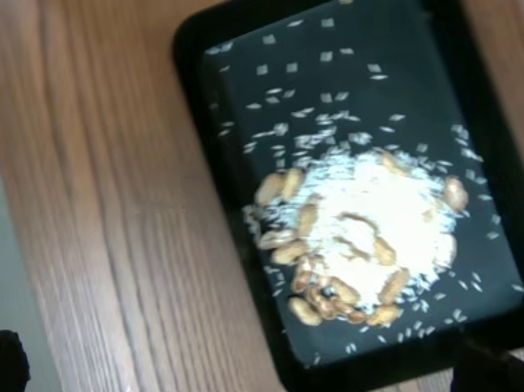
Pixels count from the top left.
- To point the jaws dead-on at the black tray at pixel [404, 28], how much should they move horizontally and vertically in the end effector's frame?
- You'd move 11.6 cm right and 4.0 cm up.
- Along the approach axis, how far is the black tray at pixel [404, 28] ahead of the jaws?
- About 26.9 cm along the axis.
